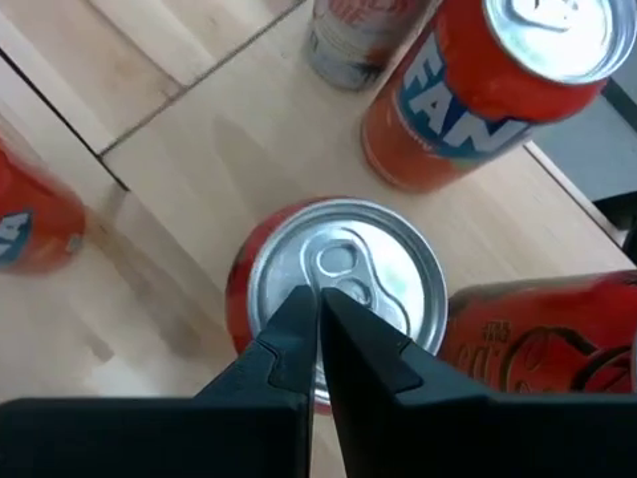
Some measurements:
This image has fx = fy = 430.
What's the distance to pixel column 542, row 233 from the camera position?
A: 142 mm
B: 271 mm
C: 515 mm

B

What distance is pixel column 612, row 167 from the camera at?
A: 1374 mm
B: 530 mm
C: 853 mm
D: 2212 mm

A

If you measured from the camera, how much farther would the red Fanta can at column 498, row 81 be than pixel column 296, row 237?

27 mm.

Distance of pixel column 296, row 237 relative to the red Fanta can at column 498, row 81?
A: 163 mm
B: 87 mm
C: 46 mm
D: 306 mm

B

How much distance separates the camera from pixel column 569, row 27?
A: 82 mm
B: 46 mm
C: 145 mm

C

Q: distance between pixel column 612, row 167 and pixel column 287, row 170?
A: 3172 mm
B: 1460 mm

B

